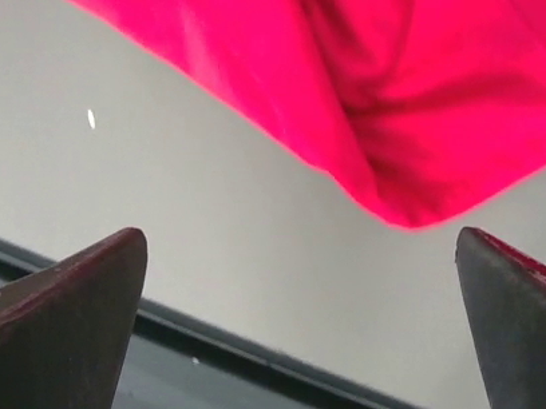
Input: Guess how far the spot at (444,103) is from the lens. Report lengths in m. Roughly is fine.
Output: Approximately 0.19 m.
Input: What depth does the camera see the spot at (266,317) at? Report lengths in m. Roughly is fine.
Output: Depth: 0.31 m.
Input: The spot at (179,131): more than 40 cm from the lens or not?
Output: No.
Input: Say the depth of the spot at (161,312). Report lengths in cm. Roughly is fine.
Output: Approximately 34 cm.
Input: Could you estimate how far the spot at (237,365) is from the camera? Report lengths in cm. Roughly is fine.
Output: Maybe 35 cm.
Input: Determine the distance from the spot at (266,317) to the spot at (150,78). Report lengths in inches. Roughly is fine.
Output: 6 in
